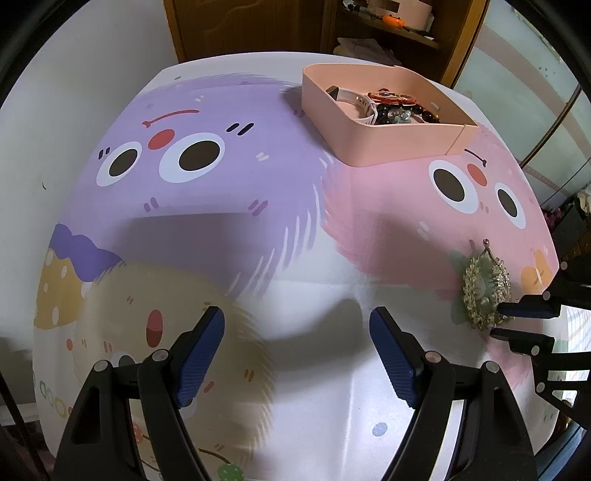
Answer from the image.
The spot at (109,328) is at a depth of 120 mm.
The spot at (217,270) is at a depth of 142 mm.
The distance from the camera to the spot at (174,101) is 226 mm.
